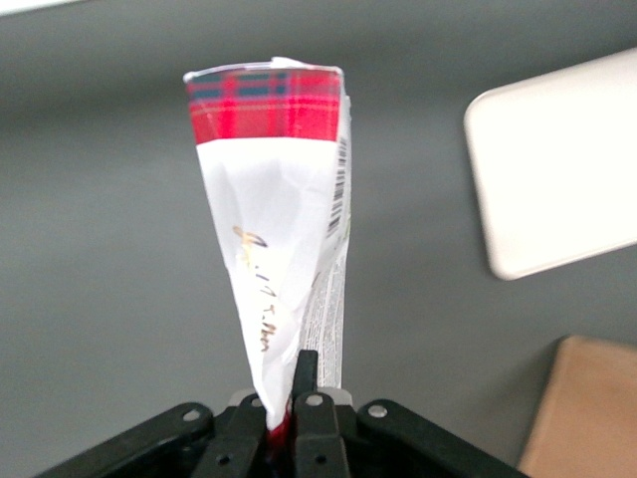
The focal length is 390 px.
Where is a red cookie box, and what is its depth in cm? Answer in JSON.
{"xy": [284, 219], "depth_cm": 10.0}
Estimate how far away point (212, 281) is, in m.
0.523
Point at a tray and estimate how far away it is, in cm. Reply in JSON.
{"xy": [557, 168], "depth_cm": 53.8}
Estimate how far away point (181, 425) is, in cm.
10.3
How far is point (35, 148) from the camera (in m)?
0.474
